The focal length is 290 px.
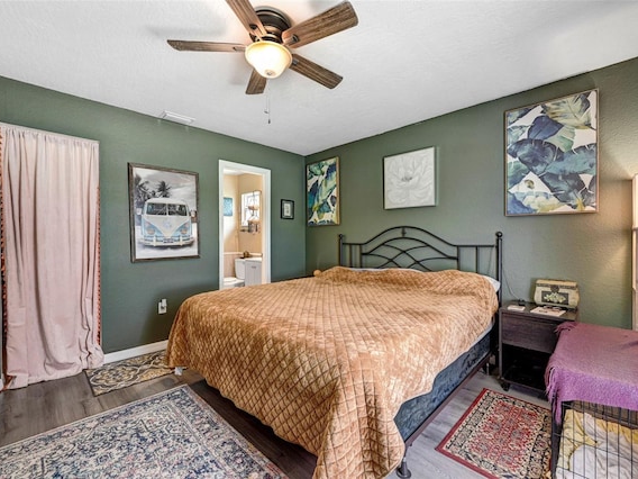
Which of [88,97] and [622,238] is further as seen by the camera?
[88,97]

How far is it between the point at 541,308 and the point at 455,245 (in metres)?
1.01

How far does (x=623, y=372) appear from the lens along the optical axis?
4.16 feet

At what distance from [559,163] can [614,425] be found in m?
1.95

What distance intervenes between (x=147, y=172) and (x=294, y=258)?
235 centimetres

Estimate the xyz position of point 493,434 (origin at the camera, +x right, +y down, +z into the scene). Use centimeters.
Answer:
(110, 122, 176)

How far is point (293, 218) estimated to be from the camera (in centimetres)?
476

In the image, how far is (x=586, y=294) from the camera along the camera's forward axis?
90.2 inches

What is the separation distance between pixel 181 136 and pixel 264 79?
191 cm

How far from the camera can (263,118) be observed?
337 cm

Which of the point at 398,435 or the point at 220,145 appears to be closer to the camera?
the point at 398,435

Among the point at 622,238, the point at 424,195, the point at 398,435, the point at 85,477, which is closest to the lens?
the point at 398,435

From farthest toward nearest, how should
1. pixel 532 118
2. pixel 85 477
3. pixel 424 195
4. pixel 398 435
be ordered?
1. pixel 424 195
2. pixel 532 118
3. pixel 85 477
4. pixel 398 435

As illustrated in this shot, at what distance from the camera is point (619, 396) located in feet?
3.87

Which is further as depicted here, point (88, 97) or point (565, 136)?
point (88, 97)

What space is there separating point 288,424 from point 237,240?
539 cm

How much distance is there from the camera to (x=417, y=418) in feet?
5.23

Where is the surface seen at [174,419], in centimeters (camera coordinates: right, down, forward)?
(-98, 123, 205)

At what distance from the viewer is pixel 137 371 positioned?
2.83 metres

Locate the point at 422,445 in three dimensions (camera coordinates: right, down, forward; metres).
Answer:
(0.62, 1.23, 1.70)

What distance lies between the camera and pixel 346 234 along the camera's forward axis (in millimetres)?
4269

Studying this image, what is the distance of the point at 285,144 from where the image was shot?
4320 millimetres

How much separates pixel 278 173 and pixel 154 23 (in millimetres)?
2674
